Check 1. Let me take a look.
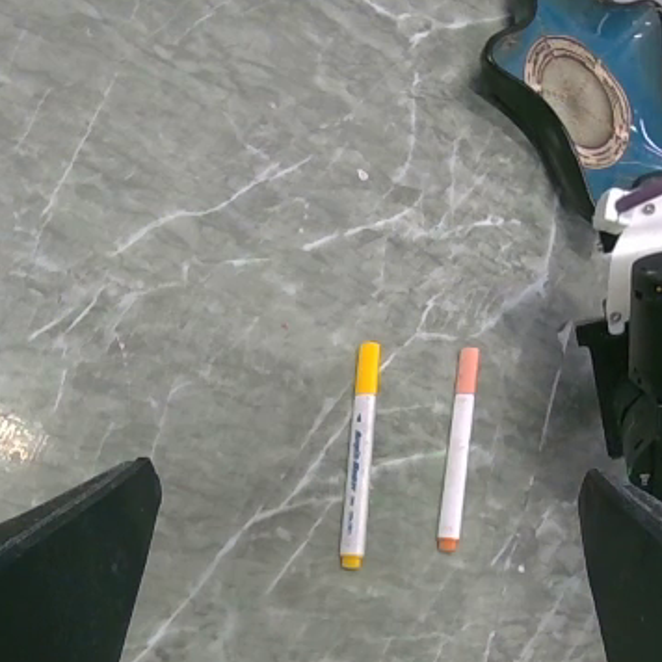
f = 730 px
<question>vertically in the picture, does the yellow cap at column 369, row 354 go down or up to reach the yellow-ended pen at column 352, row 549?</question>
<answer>Down</answer>
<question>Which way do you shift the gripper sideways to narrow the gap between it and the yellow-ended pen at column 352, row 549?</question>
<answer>Left</answer>
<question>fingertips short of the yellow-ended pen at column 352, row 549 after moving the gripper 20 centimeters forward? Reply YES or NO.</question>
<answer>NO</answer>
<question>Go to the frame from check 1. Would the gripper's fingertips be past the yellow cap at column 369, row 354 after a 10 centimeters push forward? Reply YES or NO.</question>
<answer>NO</answer>
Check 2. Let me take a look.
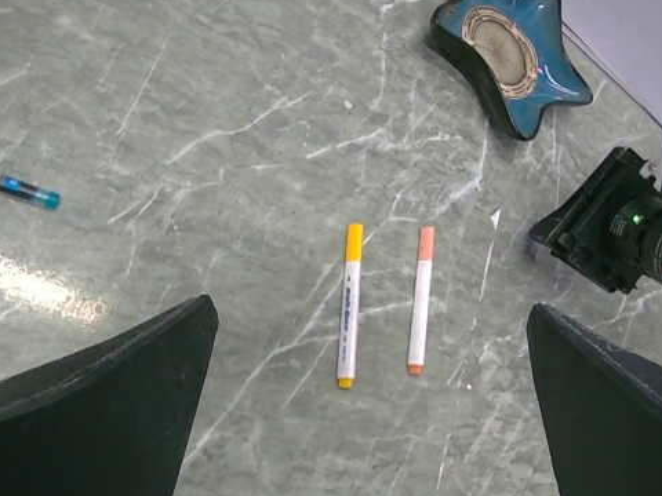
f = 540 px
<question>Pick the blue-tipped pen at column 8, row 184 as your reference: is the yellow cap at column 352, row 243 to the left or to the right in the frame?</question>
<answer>Right</answer>
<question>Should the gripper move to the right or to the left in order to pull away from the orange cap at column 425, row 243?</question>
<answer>Left</answer>
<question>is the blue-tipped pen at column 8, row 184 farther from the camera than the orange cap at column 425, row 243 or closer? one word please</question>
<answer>Closer</answer>
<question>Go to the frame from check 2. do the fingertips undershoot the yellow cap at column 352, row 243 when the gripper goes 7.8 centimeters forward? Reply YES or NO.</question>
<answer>YES</answer>
